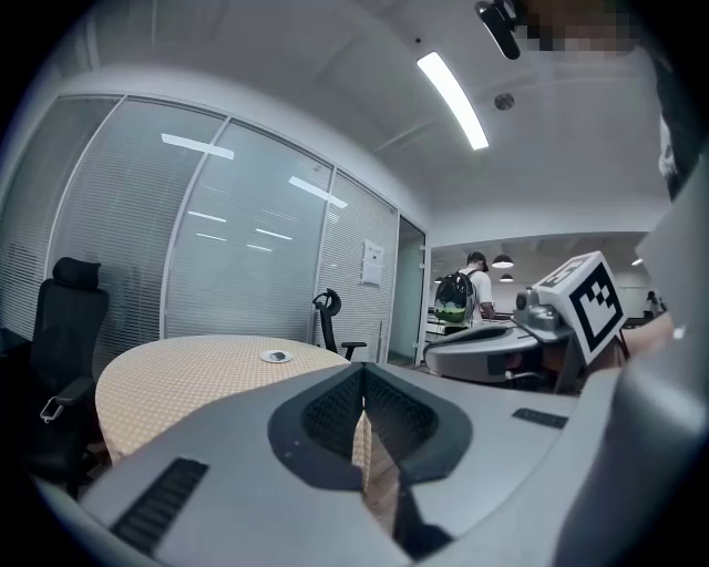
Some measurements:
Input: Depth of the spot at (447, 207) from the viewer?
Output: About 106.7 in.
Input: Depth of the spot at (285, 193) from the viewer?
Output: About 47.9 in.
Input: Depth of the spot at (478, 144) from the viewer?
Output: About 51.3 in.
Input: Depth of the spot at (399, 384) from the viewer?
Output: About 2.9 in.
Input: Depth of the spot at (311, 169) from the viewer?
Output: About 53.9 in.
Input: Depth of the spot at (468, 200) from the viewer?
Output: About 95.8 in.
